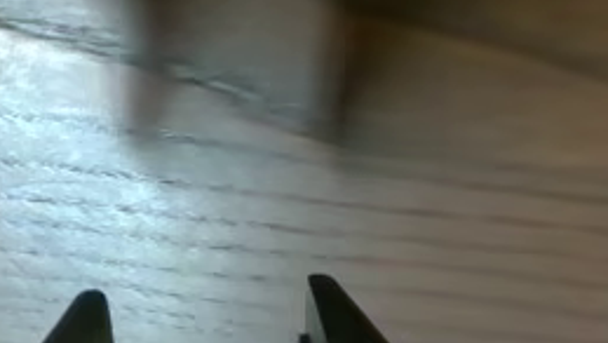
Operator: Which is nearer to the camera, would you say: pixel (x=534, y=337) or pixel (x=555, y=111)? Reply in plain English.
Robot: It's pixel (x=555, y=111).
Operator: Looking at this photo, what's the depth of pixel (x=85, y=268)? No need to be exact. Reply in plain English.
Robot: I'd estimate 12 cm.
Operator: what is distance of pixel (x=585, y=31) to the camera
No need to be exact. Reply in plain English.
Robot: About 10 cm.
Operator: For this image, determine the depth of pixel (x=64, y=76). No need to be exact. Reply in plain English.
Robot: 10 cm from the camera.
